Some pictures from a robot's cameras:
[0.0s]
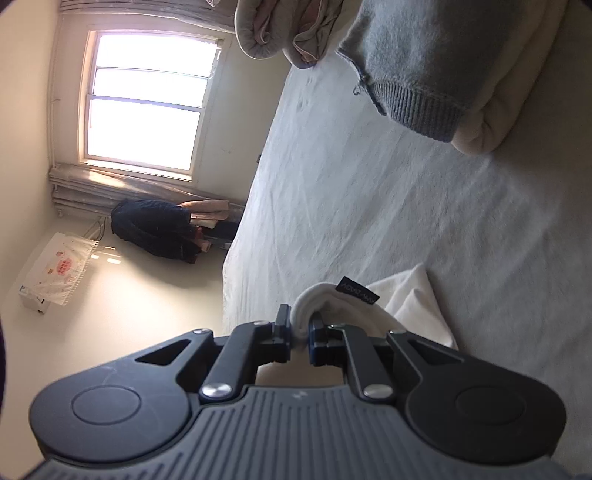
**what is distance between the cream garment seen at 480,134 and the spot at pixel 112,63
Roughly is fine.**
about 10 ft

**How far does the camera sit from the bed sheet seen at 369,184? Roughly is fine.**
about 1 ft

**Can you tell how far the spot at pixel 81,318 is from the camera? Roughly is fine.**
about 6 ft

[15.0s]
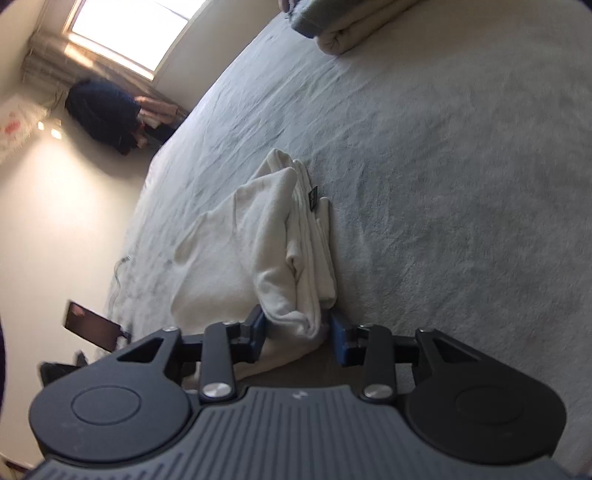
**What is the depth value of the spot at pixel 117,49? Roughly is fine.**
about 6 ft

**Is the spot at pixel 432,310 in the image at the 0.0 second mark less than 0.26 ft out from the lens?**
no

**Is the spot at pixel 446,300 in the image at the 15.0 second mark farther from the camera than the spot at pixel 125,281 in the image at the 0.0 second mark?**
no

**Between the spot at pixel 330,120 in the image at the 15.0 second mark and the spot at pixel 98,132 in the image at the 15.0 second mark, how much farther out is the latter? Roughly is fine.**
about 6 ft

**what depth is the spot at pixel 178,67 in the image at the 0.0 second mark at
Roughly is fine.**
about 6 ft

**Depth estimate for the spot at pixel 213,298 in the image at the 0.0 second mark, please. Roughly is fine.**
about 8 ft

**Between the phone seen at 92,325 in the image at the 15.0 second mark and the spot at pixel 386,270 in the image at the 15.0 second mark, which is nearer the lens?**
the spot at pixel 386,270 in the image at the 15.0 second mark

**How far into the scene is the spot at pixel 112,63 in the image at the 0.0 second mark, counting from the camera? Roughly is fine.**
about 6 ft

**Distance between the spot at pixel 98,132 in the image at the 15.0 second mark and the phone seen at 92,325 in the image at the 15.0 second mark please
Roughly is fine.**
about 8 ft

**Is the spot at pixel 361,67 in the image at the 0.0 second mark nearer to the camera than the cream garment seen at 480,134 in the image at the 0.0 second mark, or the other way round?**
the cream garment seen at 480,134 in the image at the 0.0 second mark

